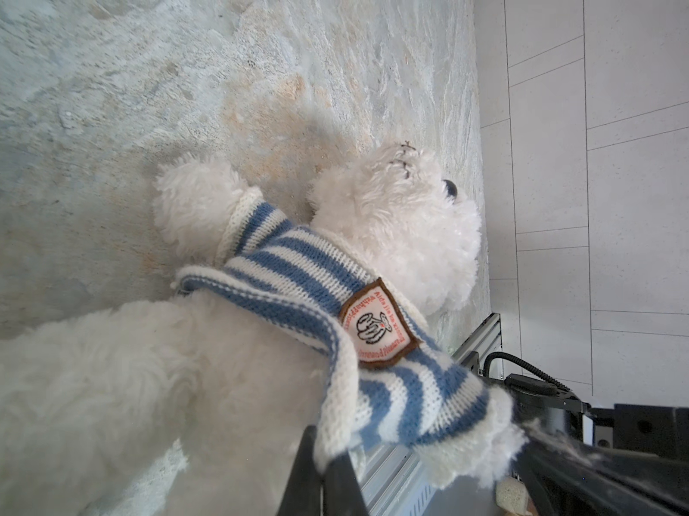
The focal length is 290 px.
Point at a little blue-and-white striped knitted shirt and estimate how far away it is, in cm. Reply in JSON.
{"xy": [420, 403], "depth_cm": 10.4}
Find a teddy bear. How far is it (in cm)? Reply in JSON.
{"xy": [110, 402], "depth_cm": 9.8}
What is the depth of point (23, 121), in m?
0.12
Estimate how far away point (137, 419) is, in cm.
10.1
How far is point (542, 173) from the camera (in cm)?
61.0
